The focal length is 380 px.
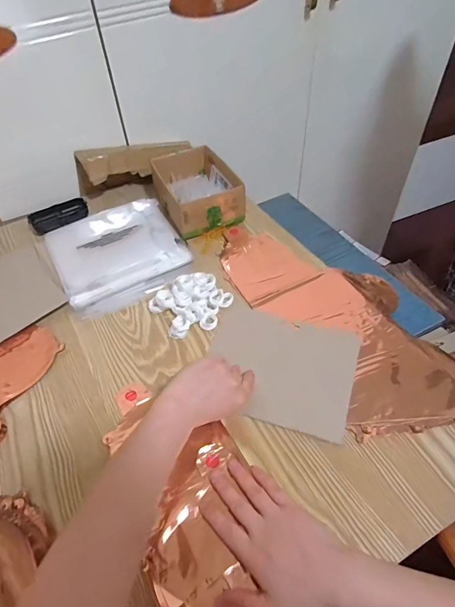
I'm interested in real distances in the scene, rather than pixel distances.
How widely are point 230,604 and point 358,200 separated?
1357 mm

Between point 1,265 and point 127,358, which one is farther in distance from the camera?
point 1,265

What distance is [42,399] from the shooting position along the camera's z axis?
0.482 metres

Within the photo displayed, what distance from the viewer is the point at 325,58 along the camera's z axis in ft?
4.045

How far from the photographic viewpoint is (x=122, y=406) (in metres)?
0.469

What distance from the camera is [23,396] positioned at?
19.12 inches

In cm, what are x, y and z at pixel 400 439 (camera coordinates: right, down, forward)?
(19.6, 15.6, 43.1)

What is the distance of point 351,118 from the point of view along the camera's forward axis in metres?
1.273

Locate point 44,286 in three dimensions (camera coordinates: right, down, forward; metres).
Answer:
(-0.304, -0.027, 0.621)

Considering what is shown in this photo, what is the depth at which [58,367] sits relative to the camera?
515 millimetres

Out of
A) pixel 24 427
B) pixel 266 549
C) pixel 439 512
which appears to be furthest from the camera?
pixel 24 427

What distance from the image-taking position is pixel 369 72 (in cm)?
117.6

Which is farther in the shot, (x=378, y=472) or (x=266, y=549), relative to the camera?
(x=378, y=472)

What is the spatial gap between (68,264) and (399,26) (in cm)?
106.6

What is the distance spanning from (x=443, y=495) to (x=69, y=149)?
0.828 metres

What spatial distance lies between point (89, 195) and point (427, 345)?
0.702 m

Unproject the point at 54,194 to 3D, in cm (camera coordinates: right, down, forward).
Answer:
(-36.1, -22.5, 79.3)

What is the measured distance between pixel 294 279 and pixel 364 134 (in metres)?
0.918

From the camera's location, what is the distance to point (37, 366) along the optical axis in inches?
20.51

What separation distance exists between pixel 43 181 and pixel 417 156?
2.463 m

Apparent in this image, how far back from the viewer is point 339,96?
1.251m

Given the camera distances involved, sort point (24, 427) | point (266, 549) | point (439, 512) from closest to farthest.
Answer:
point (266, 549), point (439, 512), point (24, 427)

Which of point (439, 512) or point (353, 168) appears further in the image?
point (353, 168)
